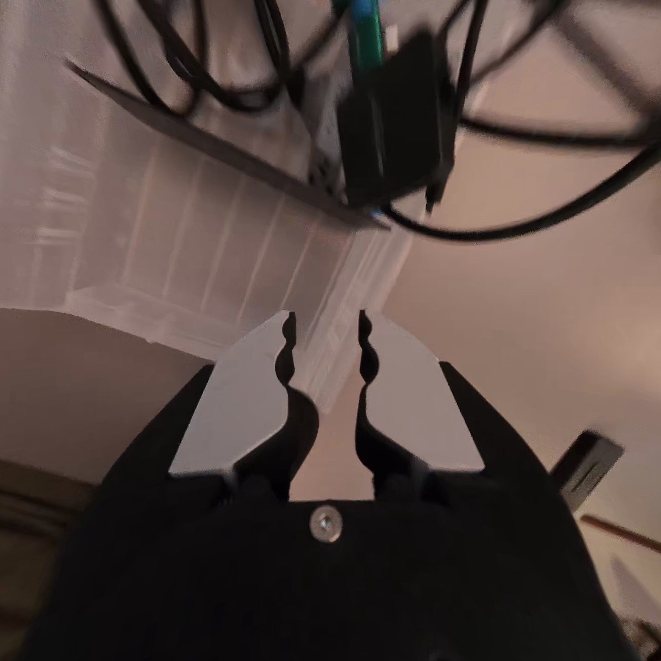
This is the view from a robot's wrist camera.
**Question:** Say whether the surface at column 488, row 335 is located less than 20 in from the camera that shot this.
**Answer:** Yep

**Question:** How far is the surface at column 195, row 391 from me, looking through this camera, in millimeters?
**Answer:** About 83 mm

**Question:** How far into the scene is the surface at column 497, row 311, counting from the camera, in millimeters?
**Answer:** About 306 mm

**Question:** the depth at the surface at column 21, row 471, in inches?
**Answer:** About 12.0 in

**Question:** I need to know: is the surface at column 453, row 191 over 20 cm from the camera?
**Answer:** Yep

